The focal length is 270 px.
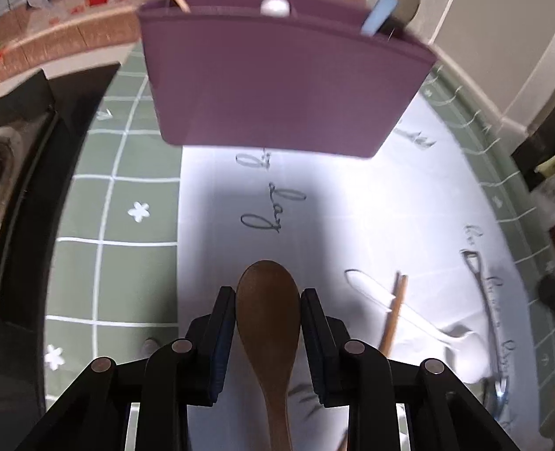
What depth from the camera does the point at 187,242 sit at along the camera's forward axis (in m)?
0.15

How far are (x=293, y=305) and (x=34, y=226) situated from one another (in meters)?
0.18

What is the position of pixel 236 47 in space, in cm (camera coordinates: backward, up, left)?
(-12.3, 9.6, 2.1)

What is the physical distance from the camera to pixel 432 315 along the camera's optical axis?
0.514 ft

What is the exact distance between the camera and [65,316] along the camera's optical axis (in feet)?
0.37

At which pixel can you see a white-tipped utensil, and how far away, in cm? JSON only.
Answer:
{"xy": [275, 7], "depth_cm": 14.3}

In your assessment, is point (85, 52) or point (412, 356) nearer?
point (412, 356)

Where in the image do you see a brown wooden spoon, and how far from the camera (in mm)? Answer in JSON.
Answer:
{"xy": [269, 323], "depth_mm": 115}

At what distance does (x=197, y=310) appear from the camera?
136 millimetres

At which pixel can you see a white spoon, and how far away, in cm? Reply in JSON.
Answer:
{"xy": [420, 323], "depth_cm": 15.2}

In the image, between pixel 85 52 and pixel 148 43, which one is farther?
pixel 85 52

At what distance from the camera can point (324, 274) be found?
160 mm

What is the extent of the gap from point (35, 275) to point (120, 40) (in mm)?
326

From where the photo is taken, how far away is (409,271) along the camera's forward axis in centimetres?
17.0

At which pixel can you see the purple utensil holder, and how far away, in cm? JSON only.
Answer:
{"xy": [283, 76], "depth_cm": 14.3}

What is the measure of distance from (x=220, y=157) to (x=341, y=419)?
0.19m

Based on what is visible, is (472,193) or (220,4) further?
(472,193)

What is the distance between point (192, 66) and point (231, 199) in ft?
0.29

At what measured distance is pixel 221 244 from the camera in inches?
6.21

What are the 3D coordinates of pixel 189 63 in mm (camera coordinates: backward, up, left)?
(-128, 92, 49)

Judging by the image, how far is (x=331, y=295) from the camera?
153 mm

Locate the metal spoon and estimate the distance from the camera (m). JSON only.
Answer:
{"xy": [490, 314], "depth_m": 0.164}
